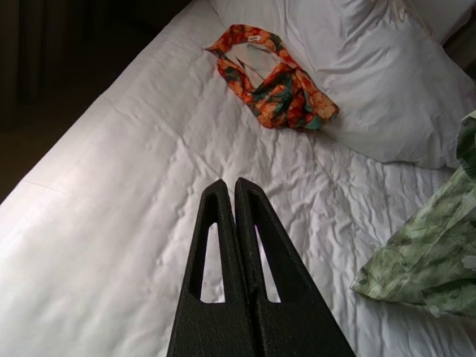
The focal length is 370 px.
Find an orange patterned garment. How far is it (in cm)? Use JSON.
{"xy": [277, 90], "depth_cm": 105.3}
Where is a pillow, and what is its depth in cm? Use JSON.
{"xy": [379, 74], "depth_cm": 106.4}
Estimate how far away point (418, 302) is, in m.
0.698
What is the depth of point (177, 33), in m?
1.172
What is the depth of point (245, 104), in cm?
109.0
